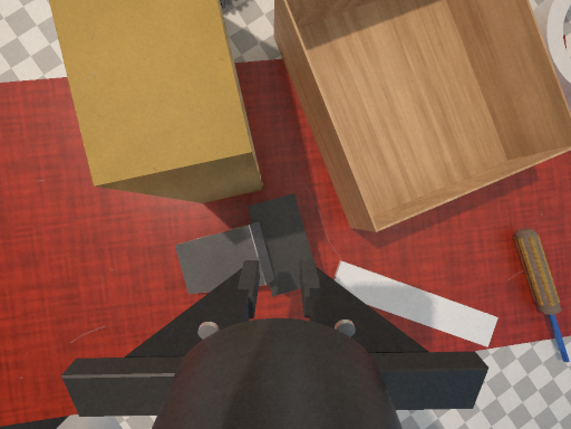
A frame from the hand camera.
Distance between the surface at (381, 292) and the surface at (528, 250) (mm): 127 mm
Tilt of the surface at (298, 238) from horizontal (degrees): 0 degrees
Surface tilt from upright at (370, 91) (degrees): 90 degrees
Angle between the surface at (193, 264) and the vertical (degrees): 60 degrees
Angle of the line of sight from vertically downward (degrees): 3 degrees
